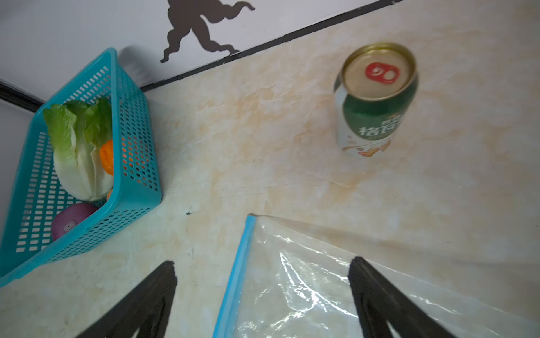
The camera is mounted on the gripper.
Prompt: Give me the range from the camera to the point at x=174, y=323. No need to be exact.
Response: Approx. 27cm.

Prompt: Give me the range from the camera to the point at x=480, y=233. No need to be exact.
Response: Approx. 18cm.

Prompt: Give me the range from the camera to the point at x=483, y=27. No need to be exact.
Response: Approx. 24cm.

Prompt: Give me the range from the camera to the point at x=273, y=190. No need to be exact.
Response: Approx. 27cm.

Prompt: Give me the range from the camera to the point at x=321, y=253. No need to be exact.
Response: Approx. 23cm.

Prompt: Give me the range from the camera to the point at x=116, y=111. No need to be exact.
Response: Approx. 30cm.

